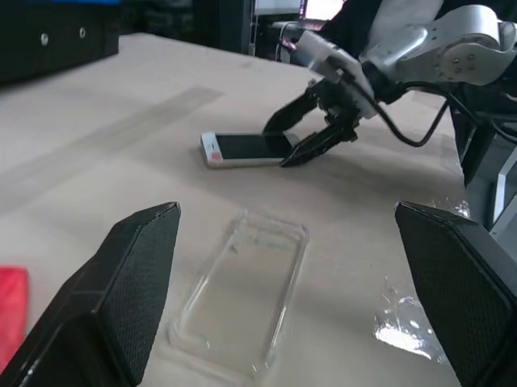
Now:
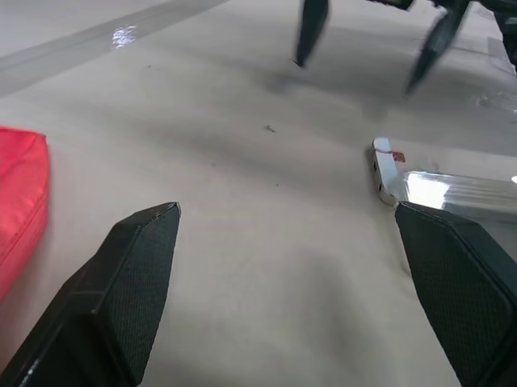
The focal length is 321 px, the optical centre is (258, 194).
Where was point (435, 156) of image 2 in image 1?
[389, 280]
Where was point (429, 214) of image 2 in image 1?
on the gripper
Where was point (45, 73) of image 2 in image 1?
[42, 198]
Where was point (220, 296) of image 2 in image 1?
out of view
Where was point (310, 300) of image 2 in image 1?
out of view
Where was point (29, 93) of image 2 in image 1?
[25, 222]
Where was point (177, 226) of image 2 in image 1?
on the gripper
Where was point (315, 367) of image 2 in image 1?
out of view
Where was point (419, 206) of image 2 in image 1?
on the gripper
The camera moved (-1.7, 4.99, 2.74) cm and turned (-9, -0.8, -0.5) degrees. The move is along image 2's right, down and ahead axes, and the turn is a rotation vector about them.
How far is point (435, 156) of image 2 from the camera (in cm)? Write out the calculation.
In image 1: (389, 280)
Lens distortion: small
With the camera's turn undone = (389, 280) rotated by (9, 0.8, 0.5) degrees = (390, 229)
Parallax in y = 229 - 156 = 73 px
Pixels from centre = 229 - 194 = 35 px
Depth = (focal length * move down - pixels from centre * move ahead) / parallax = (321 * 4.99 - 35 * 2.74) / 73 = (1601.79 - 95.9) / 73 = 1505.89 / 73 = 20.6 cm
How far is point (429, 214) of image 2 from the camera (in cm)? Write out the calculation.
In image 1: it moves with the camera, so can't triangulate
Depth by eye ~ 8.2 cm
